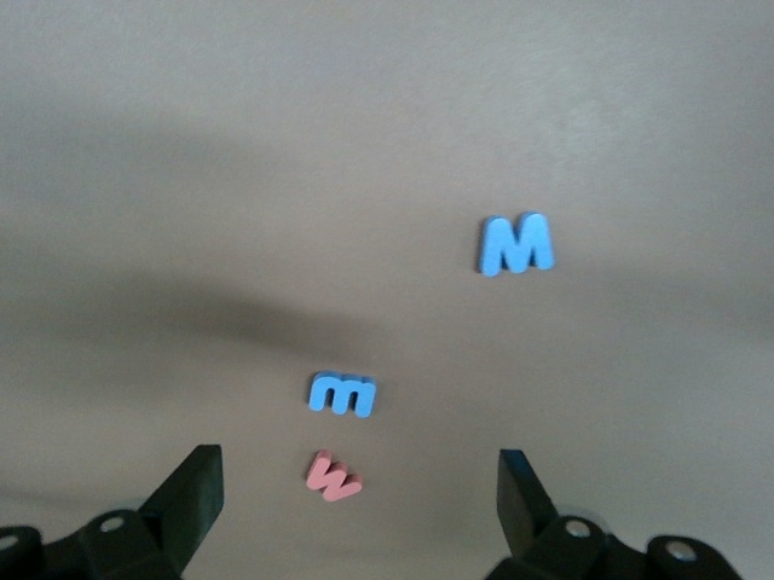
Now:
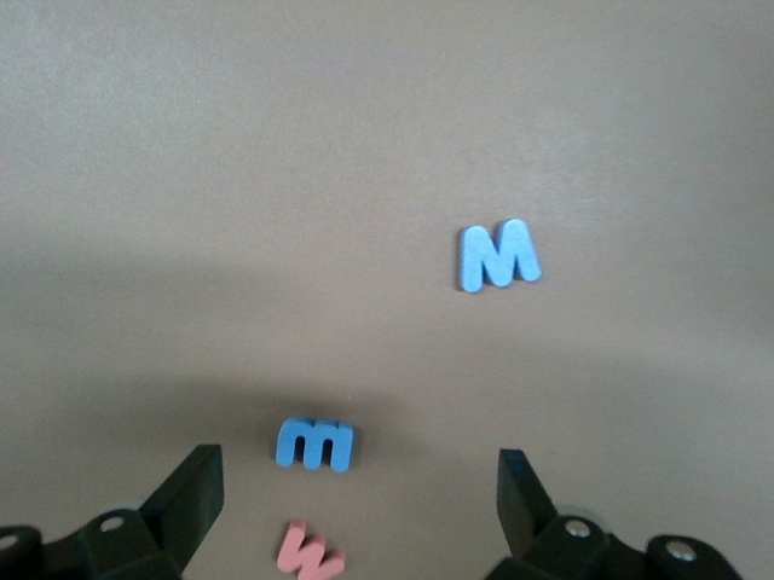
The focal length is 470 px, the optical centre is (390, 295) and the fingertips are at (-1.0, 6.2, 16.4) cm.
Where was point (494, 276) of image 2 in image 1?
[511, 263]
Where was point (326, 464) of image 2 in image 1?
[351, 411]
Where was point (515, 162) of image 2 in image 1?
[540, 159]
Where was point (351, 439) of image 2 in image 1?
[374, 392]
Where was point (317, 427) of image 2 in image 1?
[345, 381]
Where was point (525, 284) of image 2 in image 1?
[540, 271]
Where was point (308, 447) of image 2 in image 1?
[337, 397]
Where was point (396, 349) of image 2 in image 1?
[417, 320]
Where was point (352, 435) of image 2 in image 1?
[375, 389]
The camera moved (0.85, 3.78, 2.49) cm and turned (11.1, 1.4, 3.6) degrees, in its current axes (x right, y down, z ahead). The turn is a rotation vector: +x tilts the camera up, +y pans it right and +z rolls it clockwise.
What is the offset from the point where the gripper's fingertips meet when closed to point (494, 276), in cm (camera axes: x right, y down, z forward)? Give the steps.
In image 1: (511, 263)
Lens distortion: small
Corrected for the turn = (511, 263) rotated by (-11.1, -1.4, -3.6) degrees = (500, 347)
Parallax in y = 347 − 276 = 71 px
Pixels from centre = 347 − 295 = 52 px
Depth = (focal length × move down − pixels from centre × move ahead) / parallax = (470 × 3.78 − 52 × 2.49) / 71 = (1776.6 − 129.48) / 71 = 1647.12 / 71 = 23.2 cm
Right of the camera = (x − centre x) × depth / focal length = (494 − 390) × 23.2 / 470 = 5.1 cm
Down from the camera = (y − centre y) × depth / focal length = (276 − 295) × 23.2 / 470 = -0.9 cm
From the fingertips = (right, down, depth) − fingertips = (5.1, -0.9, 23.2) − (-1.0, 6.2, 16.4) = (6.1, -7.1, 6.8) cm
Between the fingers? no
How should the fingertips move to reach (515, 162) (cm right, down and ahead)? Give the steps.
In image 1: (540, 159)
Lens distortion: small
Corrected for the turn = (540, 159) rotated by (-11.1, -1.4, -3.6) degrees = (516, 246)
Parallax in y = 246 − 162 = 84 px
Pixels from centre = 246 − 295 = -49 px
Depth = (focal length × move down − pixels from centre × move ahead) / parallax = (470 × 3.78 − (-49) × 2.49) / 84 = (1776.6 − (-122.01)) / 84 = 1898.61 / 84 = 22.6 cm
Right of the camera = (x − centre x) × depth / focal length = (515 − 390) × 22.6 / 470 = 6.0 cm
Down from the camera = (y − centre y) × depth / focal length = (162 − 295) × 22.6 / 470 = -6.4 cm
From the fingertips = (right, down, depth) − fingertips = (6.0, -6.4, 22.6) − (-1.0, 6.2, 16.4) = (7.0, -12.6, 6.2) cm
Between the fingers? no
